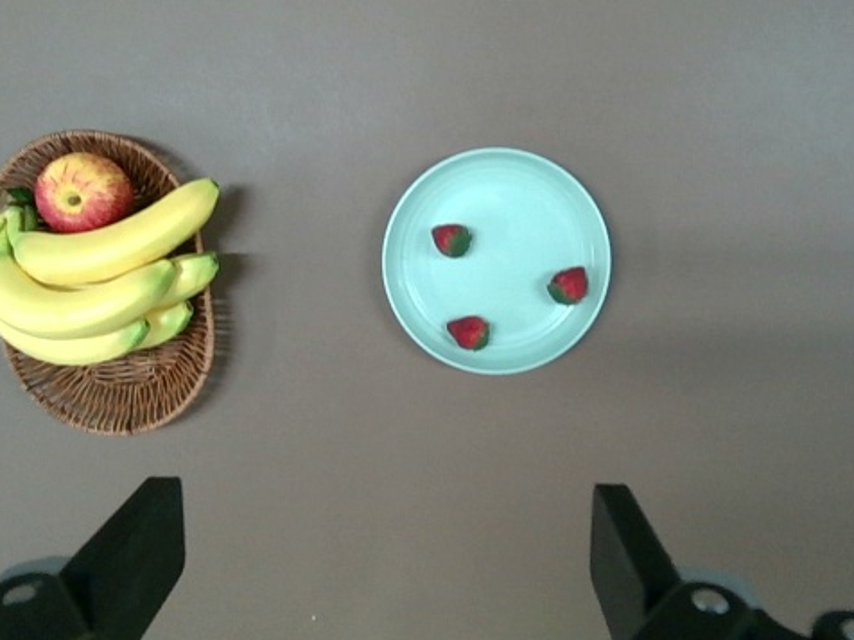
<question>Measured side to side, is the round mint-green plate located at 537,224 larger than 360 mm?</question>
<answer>No.</answer>
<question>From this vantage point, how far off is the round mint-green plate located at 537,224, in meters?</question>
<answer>0.619 m.</answer>
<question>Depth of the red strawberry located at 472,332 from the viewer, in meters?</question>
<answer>0.613 m.</answer>
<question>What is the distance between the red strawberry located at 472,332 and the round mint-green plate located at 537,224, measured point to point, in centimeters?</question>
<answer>11.1 cm.</answer>
